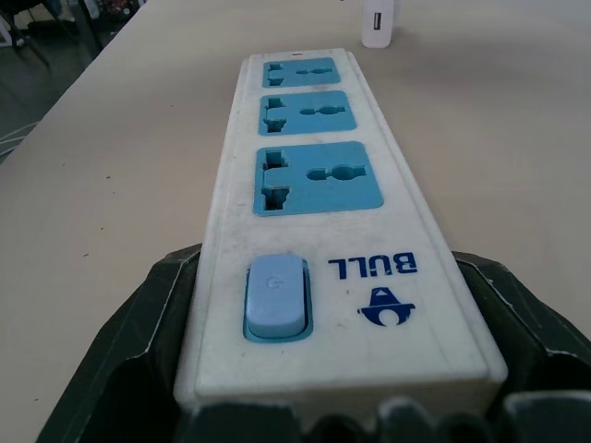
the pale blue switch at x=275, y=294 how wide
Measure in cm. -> Around 1.1 centimeters.
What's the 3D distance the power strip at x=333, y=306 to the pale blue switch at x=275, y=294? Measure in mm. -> Around 11 millimeters.
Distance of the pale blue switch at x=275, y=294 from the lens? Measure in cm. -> Around 6.8 centimeters.
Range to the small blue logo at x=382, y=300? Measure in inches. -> Around 2.7 inches.
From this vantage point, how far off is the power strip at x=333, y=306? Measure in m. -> Around 0.068 meters.
